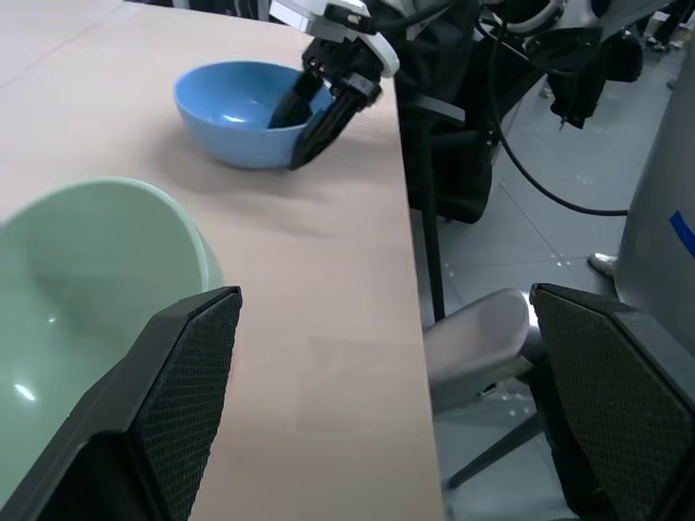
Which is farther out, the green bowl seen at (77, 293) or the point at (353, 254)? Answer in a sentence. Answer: The point at (353, 254) is the farther one.
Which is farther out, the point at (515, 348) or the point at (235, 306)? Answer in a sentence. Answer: The point at (515, 348) is the farther one.
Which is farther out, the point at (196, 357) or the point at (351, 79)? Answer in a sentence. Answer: The point at (351, 79) is the farther one.
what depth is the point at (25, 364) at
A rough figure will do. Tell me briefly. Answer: Close to 8 inches.
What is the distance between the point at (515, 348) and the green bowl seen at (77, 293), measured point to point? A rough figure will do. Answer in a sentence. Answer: It comes to 14 inches.
